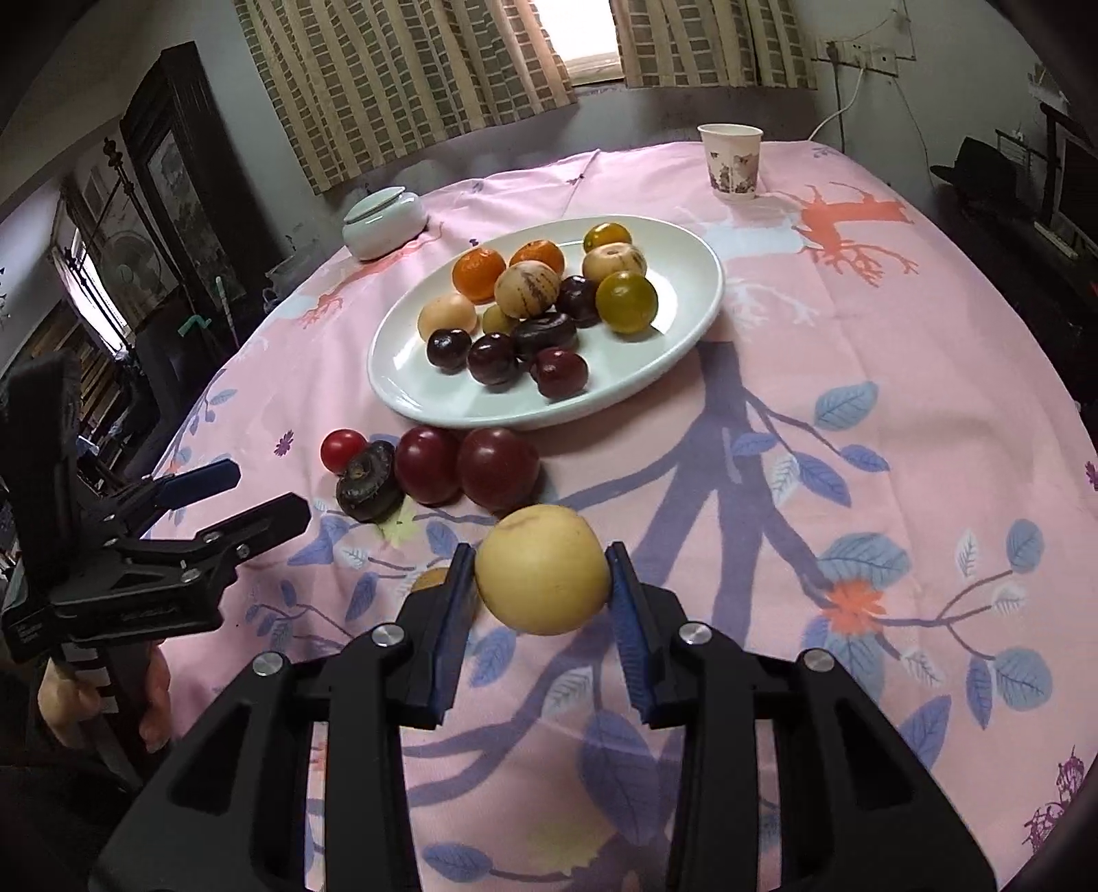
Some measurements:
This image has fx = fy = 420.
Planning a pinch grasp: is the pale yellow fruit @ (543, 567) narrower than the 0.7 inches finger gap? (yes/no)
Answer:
No
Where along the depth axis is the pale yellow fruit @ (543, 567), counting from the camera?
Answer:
4 inches
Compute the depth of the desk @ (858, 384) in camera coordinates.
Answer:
7 inches
